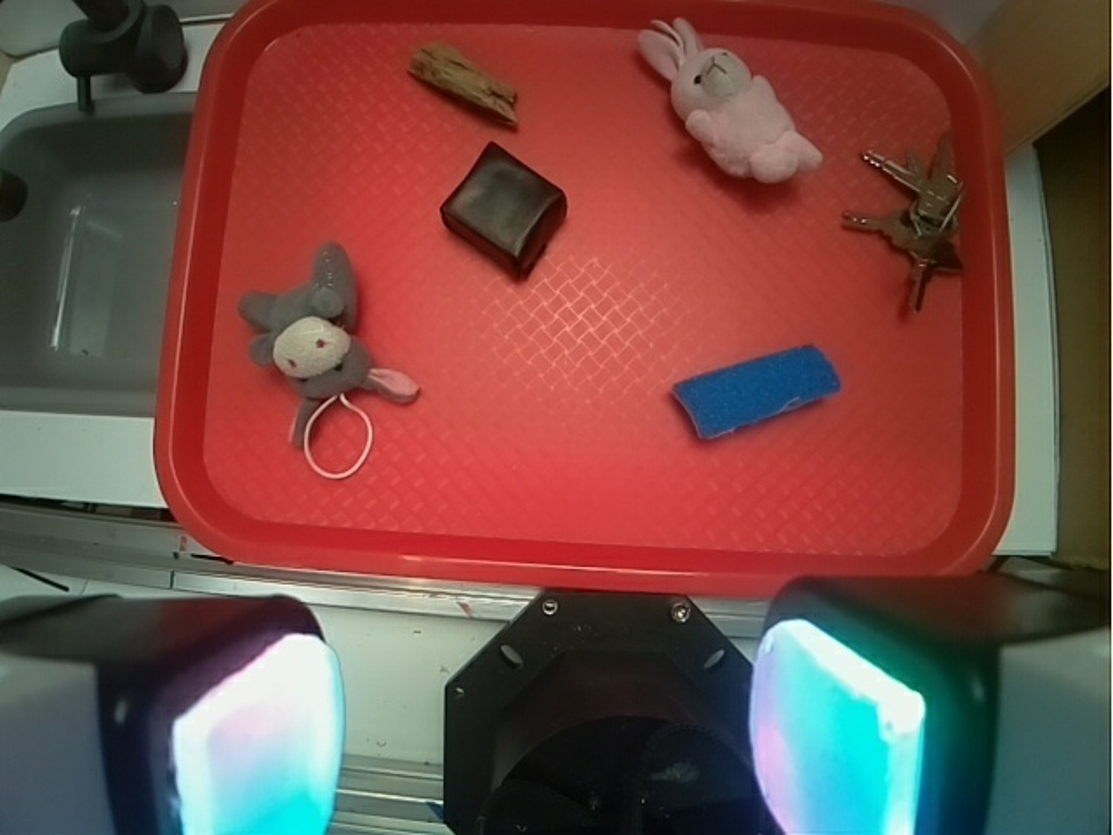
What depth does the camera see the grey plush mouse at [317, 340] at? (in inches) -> Somewhere near 10.3 inches.
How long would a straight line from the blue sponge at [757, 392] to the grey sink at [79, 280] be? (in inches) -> Approximately 14.3 inches.
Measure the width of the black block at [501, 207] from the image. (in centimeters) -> roughly 5.0 centimeters
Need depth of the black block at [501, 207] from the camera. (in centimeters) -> Approximately 26.8 centimeters.
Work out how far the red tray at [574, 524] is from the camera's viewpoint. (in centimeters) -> It's roughly 27.9 centimeters from the lens.
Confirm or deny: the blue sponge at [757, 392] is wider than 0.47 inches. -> Yes
